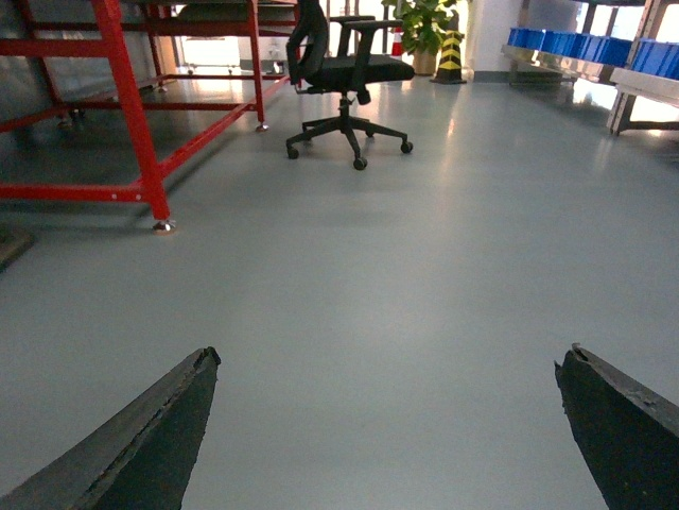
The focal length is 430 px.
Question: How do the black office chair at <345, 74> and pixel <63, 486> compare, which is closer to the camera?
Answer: Pixel <63, 486>.

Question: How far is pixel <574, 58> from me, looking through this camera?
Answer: 278.4 centimeters.

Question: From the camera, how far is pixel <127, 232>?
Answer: 145.3 centimeters.

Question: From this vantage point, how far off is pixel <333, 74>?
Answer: 187.1 centimeters.

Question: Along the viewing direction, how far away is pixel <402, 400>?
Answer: 83.8 centimeters.

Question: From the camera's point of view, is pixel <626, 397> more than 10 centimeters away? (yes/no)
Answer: No.

